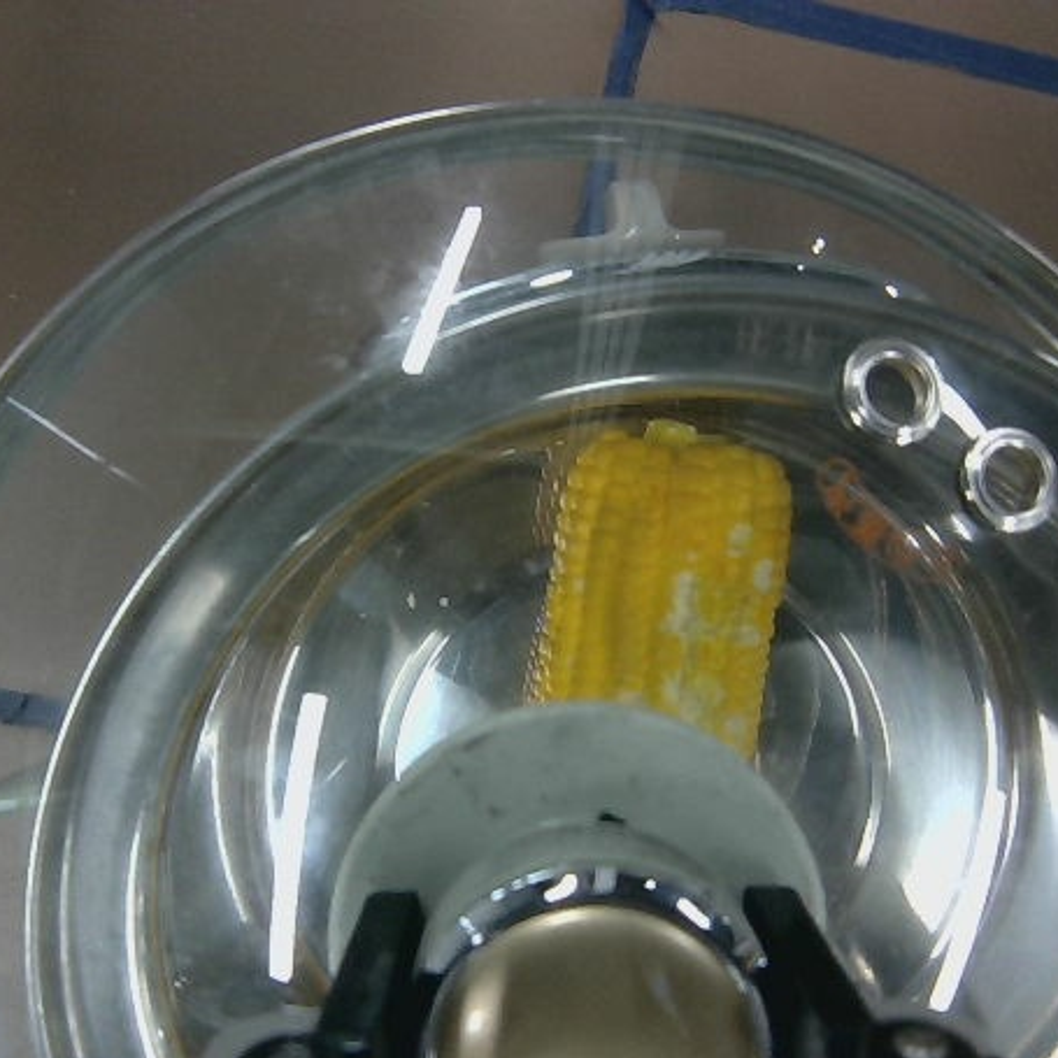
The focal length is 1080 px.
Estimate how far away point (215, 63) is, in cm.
30.1
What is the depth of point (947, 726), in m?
0.25
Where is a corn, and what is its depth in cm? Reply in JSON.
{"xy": [675, 517], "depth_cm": 22.3}
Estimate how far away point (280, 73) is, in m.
0.30
